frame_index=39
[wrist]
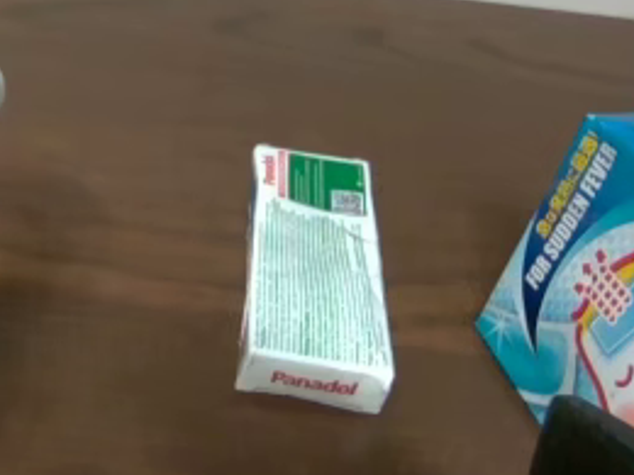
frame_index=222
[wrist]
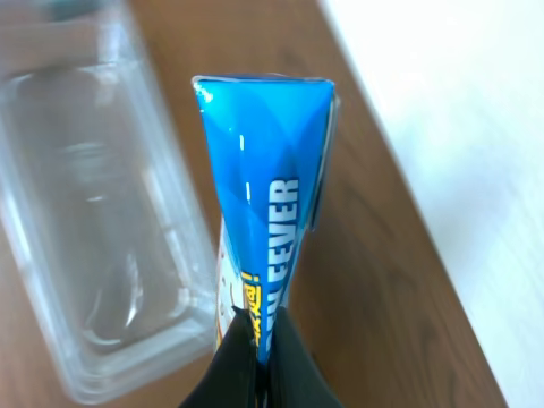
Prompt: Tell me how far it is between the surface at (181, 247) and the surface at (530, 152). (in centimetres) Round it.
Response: About 38 centimeters

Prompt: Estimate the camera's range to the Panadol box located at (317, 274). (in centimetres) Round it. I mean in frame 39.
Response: About 30 centimeters

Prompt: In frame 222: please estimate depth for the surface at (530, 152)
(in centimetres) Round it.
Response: About 38 centimeters

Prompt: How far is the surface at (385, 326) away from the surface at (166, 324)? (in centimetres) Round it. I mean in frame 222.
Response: About 28 centimeters

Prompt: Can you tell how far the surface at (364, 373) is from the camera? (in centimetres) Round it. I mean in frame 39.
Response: About 28 centimeters

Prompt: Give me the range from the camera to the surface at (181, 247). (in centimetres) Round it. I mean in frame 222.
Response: About 40 centimeters

